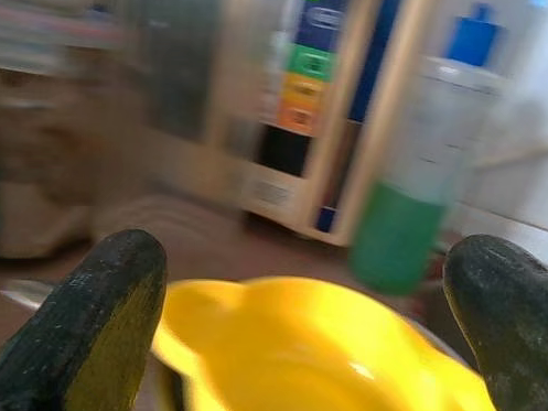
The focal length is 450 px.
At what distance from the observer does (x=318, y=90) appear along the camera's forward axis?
12.35 inches

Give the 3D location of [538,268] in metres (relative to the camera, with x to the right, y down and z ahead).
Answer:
(0.048, 0.011, 0.079)

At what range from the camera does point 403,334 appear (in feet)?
0.670

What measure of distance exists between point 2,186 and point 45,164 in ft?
0.079

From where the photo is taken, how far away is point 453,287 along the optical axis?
0.094 m

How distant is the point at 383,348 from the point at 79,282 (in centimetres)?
16.6

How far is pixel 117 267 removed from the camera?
0.264ft

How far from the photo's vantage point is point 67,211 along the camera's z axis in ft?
0.859

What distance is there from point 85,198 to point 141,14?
0.111 meters

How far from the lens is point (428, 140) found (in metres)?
0.296

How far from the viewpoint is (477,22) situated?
0.923 ft

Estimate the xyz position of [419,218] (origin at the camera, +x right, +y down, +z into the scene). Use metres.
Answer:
(0.105, 0.010, 0.315)

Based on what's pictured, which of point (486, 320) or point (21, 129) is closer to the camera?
point (486, 320)

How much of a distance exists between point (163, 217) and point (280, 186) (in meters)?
0.109

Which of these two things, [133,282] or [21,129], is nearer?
[133,282]

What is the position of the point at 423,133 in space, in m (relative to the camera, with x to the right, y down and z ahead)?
(0.101, -0.048, 0.296)

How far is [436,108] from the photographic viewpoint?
0.289m

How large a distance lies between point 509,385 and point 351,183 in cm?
26.0

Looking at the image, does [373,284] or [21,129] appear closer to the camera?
[21,129]

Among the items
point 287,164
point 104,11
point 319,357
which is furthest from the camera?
point 287,164

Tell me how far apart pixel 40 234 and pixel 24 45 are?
102 millimetres

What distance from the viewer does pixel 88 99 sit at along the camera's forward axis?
0.798ft

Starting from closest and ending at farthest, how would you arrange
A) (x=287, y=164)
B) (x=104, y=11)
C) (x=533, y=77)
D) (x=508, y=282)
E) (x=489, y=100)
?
1. (x=508, y=282)
2. (x=104, y=11)
3. (x=489, y=100)
4. (x=287, y=164)
5. (x=533, y=77)
